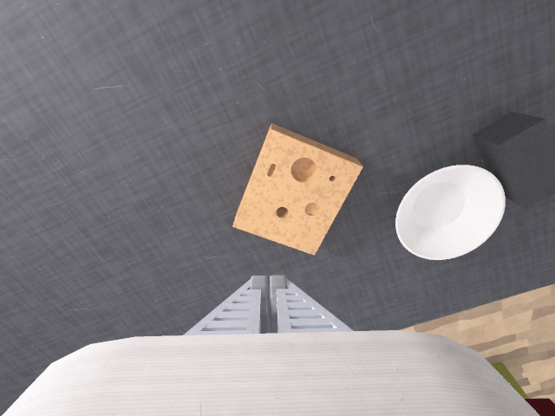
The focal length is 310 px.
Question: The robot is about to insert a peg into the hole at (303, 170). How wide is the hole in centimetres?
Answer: 2cm

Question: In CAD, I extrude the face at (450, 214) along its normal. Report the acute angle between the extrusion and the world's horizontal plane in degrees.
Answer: 90°

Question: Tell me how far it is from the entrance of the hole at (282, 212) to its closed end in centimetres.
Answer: 2cm

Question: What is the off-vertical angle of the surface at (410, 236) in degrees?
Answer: 47°

